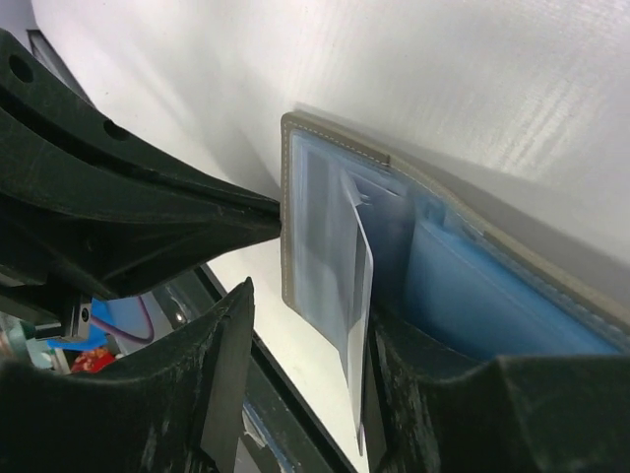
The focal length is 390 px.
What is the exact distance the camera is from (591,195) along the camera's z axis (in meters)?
0.089

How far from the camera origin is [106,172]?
0.425ft

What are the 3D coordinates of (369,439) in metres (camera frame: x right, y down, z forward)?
(0.015, 0.056, 0.107)

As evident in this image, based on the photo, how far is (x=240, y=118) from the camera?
0.193m

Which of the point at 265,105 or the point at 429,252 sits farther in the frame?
the point at 265,105

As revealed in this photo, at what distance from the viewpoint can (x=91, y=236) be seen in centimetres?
14.8

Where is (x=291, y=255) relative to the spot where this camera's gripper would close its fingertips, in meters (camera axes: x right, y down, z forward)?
(-0.006, -0.012, 0.035)

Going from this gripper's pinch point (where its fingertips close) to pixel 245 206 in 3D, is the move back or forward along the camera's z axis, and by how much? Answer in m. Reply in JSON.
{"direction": "forward", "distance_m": 0.024}

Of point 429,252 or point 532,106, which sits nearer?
point 532,106

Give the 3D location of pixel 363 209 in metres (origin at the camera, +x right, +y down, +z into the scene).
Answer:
(0.015, -0.010, 0.130)

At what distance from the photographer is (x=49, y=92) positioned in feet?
0.390

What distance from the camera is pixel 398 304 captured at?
13.0cm

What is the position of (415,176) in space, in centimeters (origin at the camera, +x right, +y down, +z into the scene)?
(3.0, -1.9, 11.9)

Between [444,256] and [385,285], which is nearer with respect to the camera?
[444,256]

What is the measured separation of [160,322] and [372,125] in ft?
1.319

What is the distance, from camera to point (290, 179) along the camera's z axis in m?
0.165

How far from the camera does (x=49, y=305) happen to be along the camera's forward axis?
151 mm

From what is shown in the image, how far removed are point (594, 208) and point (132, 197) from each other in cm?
13.7

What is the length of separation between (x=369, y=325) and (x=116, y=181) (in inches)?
3.83

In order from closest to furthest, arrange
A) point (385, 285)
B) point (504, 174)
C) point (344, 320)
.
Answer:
point (504, 174) < point (385, 285) < point (344, 320)

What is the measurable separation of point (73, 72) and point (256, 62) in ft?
1.179

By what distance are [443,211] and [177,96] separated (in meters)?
0.195

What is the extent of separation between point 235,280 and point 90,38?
0.861 feet

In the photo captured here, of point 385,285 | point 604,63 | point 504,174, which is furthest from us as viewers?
point 385,285

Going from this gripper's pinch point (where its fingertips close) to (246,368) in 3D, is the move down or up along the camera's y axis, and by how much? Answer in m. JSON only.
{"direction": "down", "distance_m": 0.025}

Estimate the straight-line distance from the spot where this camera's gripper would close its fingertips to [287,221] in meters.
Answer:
0.040

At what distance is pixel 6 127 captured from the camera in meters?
0.101
